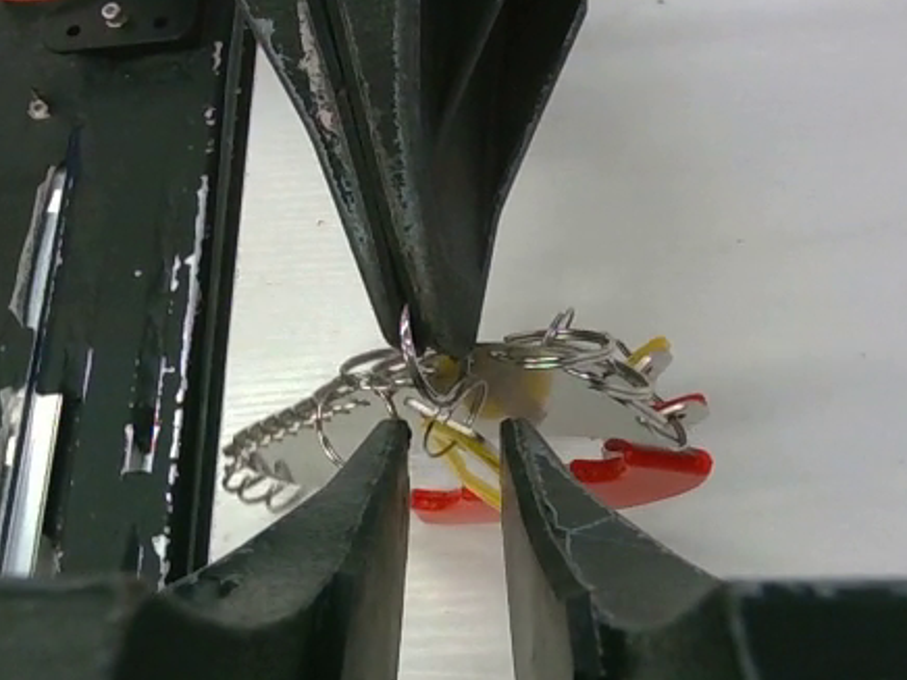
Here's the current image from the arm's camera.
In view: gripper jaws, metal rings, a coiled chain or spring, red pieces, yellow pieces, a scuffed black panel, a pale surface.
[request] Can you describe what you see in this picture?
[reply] Dark gripper jaws are around a tangle of metal rings, a coiled chain or spring and red and yellow pieces, over a pale surface beside a scuffed black panel.
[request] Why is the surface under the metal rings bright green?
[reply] It isn't green; it's whitish.
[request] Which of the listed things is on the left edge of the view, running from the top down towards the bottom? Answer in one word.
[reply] Panel
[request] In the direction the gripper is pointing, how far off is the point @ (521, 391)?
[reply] roughly 0.6 inches
